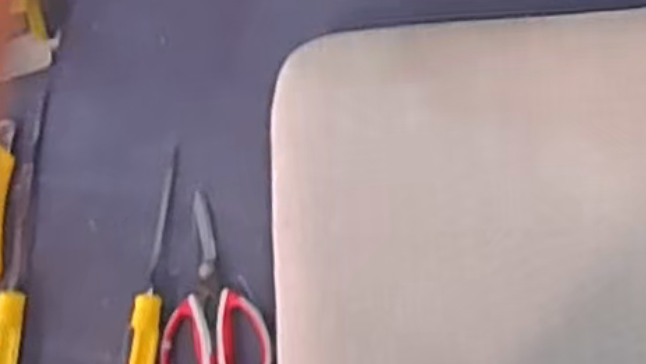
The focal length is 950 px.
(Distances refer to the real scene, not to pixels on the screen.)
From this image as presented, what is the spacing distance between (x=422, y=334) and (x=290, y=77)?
0.865 ft

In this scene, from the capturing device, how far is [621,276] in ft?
2.52

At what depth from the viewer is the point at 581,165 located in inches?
30.82

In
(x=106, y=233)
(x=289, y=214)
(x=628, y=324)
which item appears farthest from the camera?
(x=106, y=233)

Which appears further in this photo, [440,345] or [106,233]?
[106,233]

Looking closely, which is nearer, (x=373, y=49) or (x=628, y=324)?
(x=628, y=324)

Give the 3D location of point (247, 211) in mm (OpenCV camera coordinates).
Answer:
(-71, 29, 929)

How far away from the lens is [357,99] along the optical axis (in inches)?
32.49

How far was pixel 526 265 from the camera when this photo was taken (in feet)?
2.59

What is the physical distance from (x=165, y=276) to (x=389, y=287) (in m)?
0.24

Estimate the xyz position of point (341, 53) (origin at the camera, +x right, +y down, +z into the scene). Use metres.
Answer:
(0.017, -0.117, 0.876)

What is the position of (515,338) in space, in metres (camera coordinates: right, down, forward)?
(0.163, 0.133, 0.789)

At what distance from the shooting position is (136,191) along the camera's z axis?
37.70 inches

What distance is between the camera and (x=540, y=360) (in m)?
0.78

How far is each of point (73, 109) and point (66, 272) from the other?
16.4 centimetres

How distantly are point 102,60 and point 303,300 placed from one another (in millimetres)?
344

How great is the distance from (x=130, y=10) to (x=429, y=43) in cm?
31.8

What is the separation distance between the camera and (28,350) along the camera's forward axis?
37.17 inches

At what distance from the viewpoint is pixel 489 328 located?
79.6 centimetres

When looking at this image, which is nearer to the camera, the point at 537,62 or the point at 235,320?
the point at 537,62

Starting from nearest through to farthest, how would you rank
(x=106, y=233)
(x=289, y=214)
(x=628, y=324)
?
(x=628, y=324) → (x=289, y=214) → (x=106, y=233)

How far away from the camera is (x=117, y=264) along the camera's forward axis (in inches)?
37.08

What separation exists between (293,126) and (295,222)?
0.279 feet
